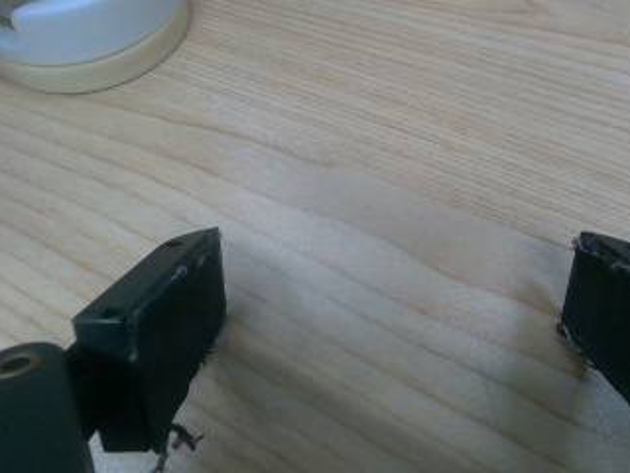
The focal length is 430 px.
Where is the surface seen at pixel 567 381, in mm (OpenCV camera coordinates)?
(65, 37, 105)

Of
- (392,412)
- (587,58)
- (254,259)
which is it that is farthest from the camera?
(587,58)

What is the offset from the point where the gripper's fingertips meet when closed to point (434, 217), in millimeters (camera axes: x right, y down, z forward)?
(19, -12, 19)

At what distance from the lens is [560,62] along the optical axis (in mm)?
156

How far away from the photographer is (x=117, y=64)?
163 millimetres

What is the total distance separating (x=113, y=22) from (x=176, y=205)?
0.069 metres

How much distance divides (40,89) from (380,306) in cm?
15.1

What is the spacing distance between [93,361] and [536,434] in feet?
0.322

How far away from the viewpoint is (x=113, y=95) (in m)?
0.168

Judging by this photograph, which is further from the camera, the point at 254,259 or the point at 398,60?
the point at 398,60

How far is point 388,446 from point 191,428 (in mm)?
50

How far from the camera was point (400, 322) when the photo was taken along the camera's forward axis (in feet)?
0.383

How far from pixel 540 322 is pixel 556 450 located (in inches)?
1.25

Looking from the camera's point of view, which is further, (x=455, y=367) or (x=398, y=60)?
(x=398, y=60)

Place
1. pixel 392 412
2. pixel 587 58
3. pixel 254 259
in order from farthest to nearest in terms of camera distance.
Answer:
pixel 587 58 > pixel 254 259 > pixel 392 412

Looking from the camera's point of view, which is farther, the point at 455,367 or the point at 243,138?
the point at 243,138

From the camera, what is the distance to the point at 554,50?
15.9 centimetres

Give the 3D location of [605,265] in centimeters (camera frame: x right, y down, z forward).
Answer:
(5.5, 0.5, 7.6)

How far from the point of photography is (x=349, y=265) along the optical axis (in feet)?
0.414

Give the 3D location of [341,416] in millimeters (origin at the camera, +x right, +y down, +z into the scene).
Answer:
(7, 45, 108)

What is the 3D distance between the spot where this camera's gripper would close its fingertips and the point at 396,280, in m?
0.014

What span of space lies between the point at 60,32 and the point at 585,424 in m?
0.195

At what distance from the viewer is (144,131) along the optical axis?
158mm

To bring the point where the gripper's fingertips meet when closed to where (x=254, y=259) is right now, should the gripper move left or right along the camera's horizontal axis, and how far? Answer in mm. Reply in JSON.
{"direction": "left", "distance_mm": 36}

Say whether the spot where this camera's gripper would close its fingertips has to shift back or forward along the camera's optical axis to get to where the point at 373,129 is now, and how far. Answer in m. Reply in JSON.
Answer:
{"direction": "forward", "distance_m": 0.038}

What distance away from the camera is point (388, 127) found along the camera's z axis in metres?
0.148

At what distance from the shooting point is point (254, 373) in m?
0.115
